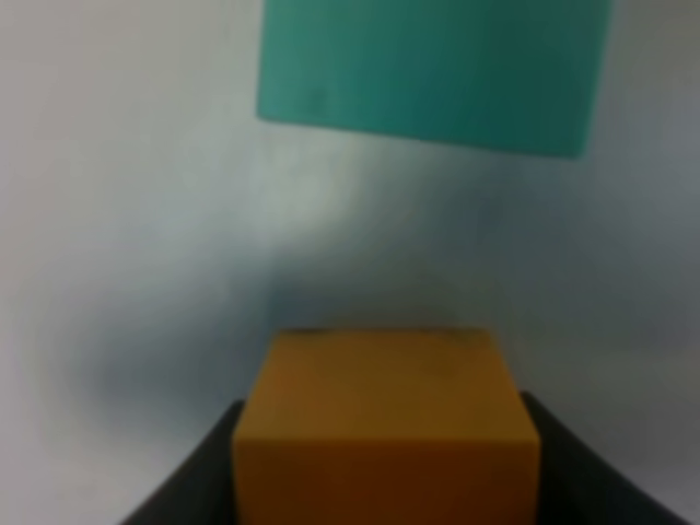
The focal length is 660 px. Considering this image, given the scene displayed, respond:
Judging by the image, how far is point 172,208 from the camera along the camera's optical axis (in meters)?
0.13

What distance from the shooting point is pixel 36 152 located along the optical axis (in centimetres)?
12.7

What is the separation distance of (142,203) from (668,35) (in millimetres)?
98

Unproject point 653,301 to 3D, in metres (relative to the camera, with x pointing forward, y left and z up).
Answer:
(0.123, -0.055, -0.007)

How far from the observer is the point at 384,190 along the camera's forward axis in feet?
0.41

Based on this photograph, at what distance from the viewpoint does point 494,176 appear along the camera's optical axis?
12.1 cm

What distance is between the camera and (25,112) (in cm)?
12.6

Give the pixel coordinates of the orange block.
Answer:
[386, 405]

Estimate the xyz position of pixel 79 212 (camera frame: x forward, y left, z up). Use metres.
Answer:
(0.129, 0.052, 0.010)

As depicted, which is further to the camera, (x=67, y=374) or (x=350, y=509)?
(x=67, y=374)

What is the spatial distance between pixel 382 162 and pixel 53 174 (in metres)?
0.06

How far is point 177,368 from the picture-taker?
134mm

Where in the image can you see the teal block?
[432, 71]

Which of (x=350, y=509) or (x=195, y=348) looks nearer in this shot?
(x=350, y=509)

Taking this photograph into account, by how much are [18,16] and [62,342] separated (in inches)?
2.45

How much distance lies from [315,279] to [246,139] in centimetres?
2.9

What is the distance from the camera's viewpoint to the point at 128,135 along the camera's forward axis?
0.12m

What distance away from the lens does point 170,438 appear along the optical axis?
13.8cm
